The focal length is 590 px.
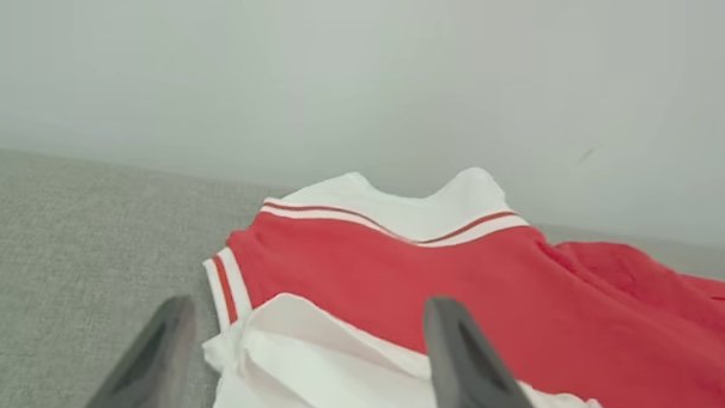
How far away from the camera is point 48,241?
237 mm

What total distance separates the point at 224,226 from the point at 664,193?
450 millimetres

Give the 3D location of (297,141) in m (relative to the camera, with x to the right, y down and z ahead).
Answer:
(-0.053, -0.049, 0.474)

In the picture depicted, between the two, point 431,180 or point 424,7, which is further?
point 431,180

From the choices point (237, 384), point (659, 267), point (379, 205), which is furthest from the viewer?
point (379, 205)

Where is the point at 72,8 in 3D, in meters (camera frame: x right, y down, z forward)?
(-0.197, -0.133, 0.395)

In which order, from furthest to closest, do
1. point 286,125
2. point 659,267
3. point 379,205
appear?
1. point 286,125
2. point 379,205
3. point 659,267

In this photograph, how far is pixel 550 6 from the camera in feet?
1.52

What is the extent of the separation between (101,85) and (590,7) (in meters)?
0.37

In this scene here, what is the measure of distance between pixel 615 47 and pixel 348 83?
0.21m

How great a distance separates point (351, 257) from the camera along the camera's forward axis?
0.892ft

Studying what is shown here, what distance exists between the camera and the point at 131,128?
1.443 feet

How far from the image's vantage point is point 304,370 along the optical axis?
18.3cm

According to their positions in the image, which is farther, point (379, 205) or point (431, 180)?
point (431, 180)

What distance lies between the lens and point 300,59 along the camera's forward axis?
0.44 metres

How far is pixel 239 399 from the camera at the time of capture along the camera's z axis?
0.17 meters

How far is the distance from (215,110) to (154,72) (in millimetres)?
51

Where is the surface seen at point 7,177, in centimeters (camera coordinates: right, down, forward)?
(-17.8, -1.5, 27.8)

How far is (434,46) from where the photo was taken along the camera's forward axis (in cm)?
46.0

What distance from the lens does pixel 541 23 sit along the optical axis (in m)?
0.47

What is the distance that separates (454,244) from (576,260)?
62 millimetres

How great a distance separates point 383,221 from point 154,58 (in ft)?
0.72
